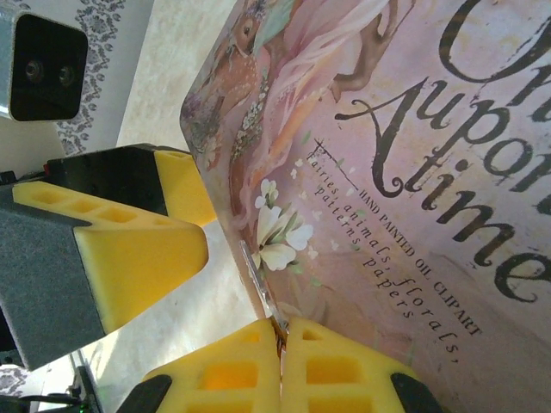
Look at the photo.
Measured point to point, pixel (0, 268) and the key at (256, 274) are 0.077 meters apart.
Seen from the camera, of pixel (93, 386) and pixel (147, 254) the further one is pixel (93, 386).
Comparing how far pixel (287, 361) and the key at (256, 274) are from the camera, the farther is the key at (256, 274).
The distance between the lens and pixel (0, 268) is 0.096 meters.
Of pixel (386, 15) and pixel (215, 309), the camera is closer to pixel (386, 15).
